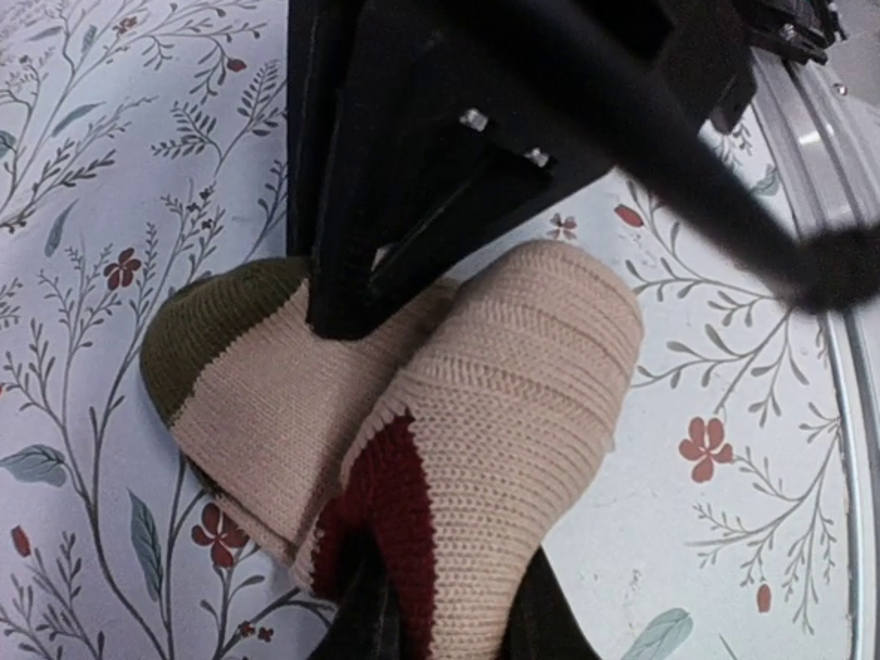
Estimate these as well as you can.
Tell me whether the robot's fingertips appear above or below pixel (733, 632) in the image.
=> In the image, the robot's fingertips are above pixel (733, 632).
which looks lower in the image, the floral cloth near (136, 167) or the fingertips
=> In the image, the fingertips appear lower than the floral cloth near (136, 167).
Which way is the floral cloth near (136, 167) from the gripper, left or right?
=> Left for the floral cloth near (136, 167).
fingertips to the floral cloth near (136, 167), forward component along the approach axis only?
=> 0.10 metres in the pointing direction.
